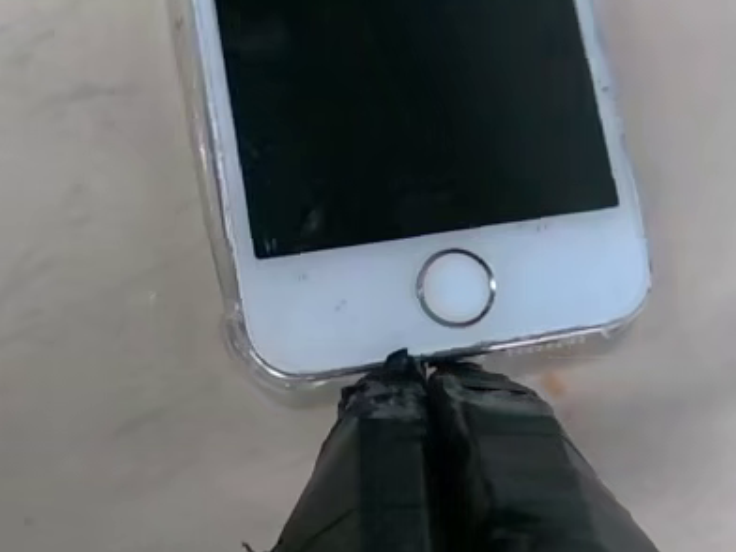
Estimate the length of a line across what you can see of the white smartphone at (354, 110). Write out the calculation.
Real size ≈ 6.3 cm
Opposite edges: (197, 138), (607, 65)
Apparent size = √((607 − 197)² + (138 − 65)²) = 416 px
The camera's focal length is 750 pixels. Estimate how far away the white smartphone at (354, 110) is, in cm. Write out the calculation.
Distance = focal length × real size / apparent size = 750 × 6.3 / 416 = 11.4 cm
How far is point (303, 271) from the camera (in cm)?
10.1
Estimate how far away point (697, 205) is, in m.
0.121
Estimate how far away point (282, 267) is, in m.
0.100
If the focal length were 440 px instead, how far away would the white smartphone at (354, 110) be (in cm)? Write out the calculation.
Distance = focal length × real size / apparent size = 440 × 6.3 / 416 = 6.7 cm
